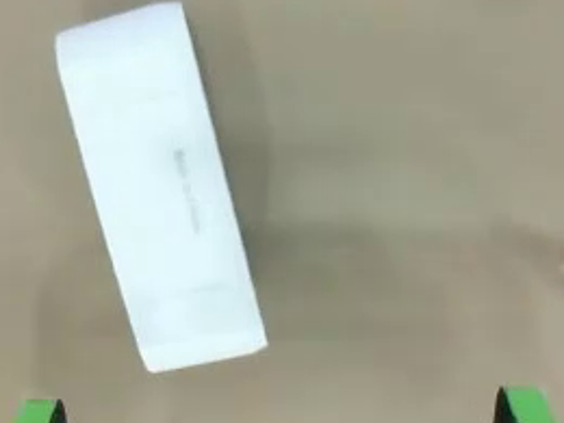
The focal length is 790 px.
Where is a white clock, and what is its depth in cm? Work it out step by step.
Position in the image: (163, 189)
Endpoints: (114, 16), (202, 363)
Apparent size = √((202 − 114)² + (363 − 16)²) = 358 px
Real size ≈ 13.1 cm
Depth = focal length × real size / apparent size = 790 × 13.1 / 358 = 28.9 cm
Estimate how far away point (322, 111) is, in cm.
34.8
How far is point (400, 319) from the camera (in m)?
0.368
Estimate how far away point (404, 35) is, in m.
0.345
